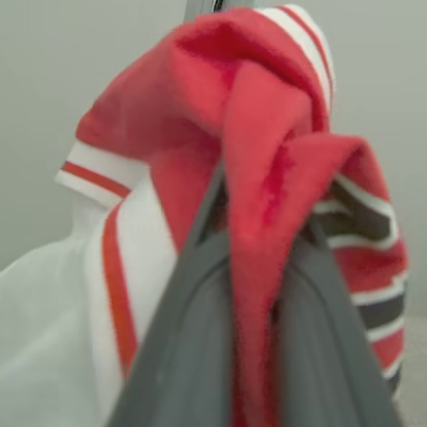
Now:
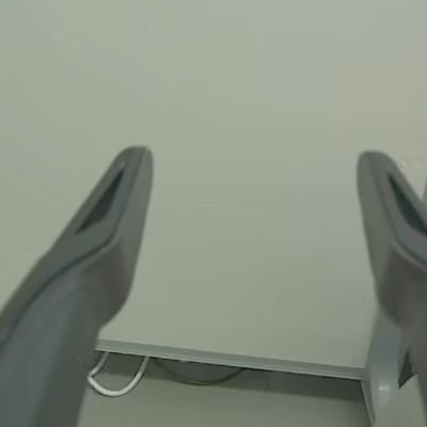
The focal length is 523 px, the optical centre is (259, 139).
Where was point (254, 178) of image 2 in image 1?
out of view
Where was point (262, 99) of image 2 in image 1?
out of view
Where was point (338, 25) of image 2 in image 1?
out of view
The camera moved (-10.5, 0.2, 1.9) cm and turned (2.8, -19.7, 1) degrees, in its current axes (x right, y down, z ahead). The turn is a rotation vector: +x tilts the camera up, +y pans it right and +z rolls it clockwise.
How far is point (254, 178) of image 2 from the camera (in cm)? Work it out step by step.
Match in image 1: out of view, so can't triangulate
Depth by eye ≈ 64.5 cm
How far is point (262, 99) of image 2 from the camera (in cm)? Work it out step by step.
Match in image 1: out of view, so can't triangulate
Depth by eye ≈ 61.2 cm
